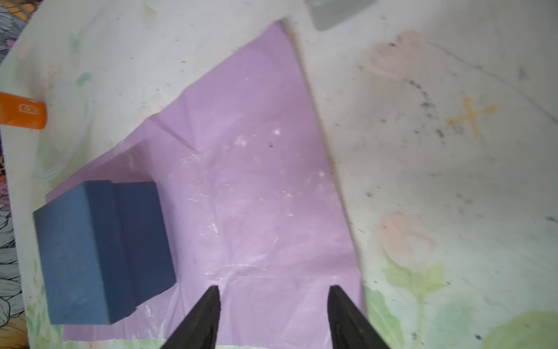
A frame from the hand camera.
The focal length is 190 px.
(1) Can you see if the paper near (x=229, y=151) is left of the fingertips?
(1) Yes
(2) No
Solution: (1) Yes
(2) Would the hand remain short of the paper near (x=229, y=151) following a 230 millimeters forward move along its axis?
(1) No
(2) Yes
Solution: (1) No
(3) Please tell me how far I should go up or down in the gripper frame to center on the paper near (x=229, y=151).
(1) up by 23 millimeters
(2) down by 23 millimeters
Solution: (1) up by 23 millimeters
